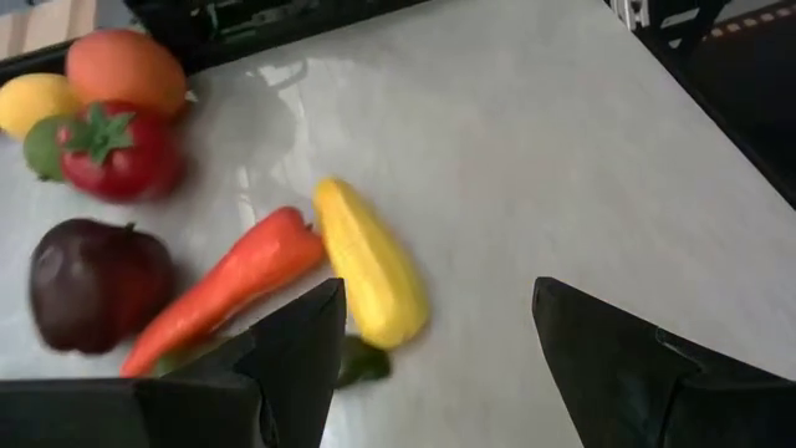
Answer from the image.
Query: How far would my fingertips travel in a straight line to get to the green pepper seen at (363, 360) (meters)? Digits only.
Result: 0.125
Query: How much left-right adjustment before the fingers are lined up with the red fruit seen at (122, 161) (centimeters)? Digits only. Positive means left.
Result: 18.8
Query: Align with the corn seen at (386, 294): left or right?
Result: left
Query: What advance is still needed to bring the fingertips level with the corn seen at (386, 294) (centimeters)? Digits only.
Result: 9.3
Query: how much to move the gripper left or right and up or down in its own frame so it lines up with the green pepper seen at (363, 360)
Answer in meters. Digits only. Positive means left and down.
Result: (0.031, 0.087)
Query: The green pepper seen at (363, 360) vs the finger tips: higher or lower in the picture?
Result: lower
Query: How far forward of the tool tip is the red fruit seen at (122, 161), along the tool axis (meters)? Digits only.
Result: 0.154
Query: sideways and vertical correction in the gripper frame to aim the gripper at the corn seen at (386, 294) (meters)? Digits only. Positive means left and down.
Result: (0.019, 0.051)
